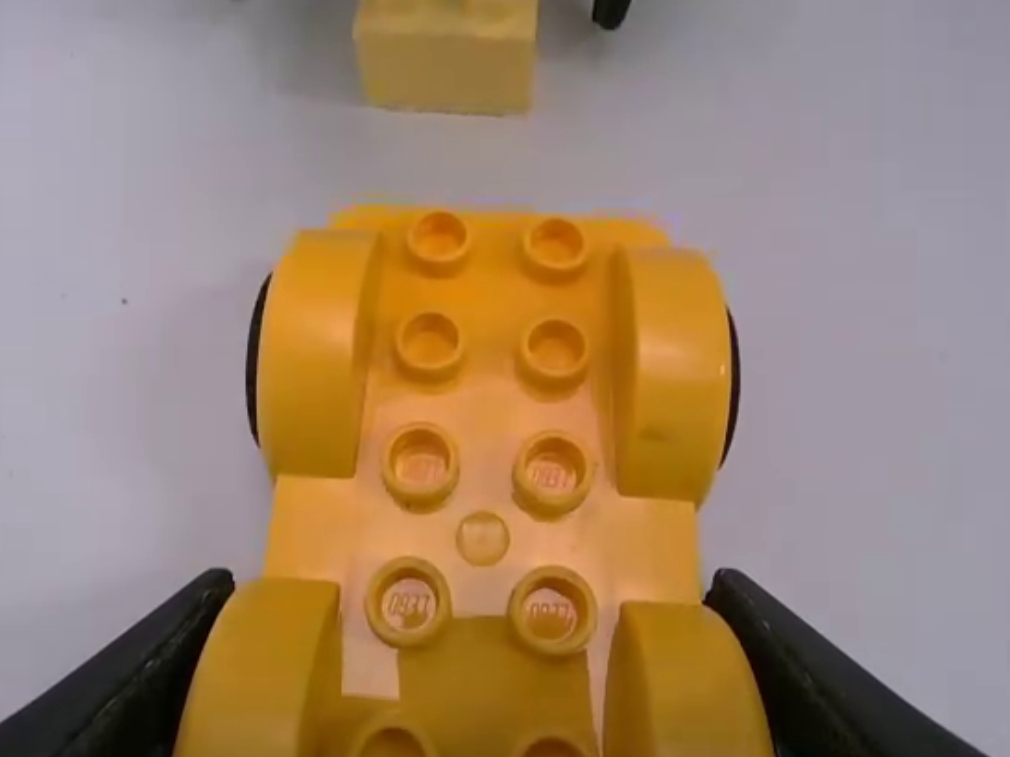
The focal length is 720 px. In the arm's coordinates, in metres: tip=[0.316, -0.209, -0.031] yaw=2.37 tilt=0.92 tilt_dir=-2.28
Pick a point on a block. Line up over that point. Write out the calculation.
Block: pixel (445, 60)
Spot straight below the gripper: (464, 613)
Error right in the picture ≈ -0.002 m
Error up in the picture ≈ 0.092 m
Picture right, in the arm's axes = (cos(yaw), sin(yaw)) = (cos(2.37), sin(2.37)) = (-0.717, 0.697)
Picture up, in the arm's axes = (-sin(yaw), cos(yaw)) = (-0.697, -0.717)
Move = error right · picture right + error up · picture up = -0.002 · (-0.717, 0.697) + 0.092 · (-0.697, -0.717) = (-0.063, -0.067) m
Target = tip + move = (0.316, -0.209) + (-0.063, -0.067) = (0.253, -0.276) m
Distance to move = √((-0.063)² + (-0.067)²) = 0.092 m
Lined up to begin with (within 0.02 m)? 0.092 ≥ 0.02, so no
